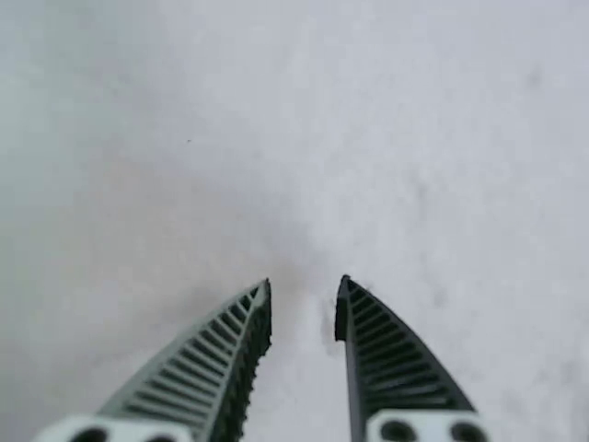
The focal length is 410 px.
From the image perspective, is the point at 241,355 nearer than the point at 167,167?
Yes

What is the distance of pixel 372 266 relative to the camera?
0.14m

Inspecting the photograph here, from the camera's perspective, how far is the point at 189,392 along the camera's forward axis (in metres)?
0.08

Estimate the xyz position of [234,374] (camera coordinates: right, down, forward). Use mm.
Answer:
(-13, 33, 91)

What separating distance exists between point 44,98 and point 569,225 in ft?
0.62

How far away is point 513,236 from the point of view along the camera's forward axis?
143 millimetres

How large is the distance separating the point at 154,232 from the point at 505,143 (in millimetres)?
126

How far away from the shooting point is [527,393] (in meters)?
0.14

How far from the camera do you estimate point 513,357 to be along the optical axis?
0.14 metres

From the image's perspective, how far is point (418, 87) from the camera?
14.6 centimetres

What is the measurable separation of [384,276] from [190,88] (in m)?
0.10

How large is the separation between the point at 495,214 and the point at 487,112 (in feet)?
0.12

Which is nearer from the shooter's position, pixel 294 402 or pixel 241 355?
pixel 241 355

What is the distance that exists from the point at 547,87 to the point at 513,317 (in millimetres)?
80

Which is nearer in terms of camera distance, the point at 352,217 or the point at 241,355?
the point at 241,355

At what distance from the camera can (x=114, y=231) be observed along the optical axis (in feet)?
0.48

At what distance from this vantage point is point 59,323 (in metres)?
0.15

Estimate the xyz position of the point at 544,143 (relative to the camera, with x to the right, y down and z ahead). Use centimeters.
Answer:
(8.6, -2.7, 14.4)

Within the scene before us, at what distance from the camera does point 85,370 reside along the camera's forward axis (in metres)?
0.15

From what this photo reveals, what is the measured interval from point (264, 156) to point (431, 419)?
9.9 centimetres

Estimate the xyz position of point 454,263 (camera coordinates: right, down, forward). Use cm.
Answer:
(5.5, 1.4, 14.3)
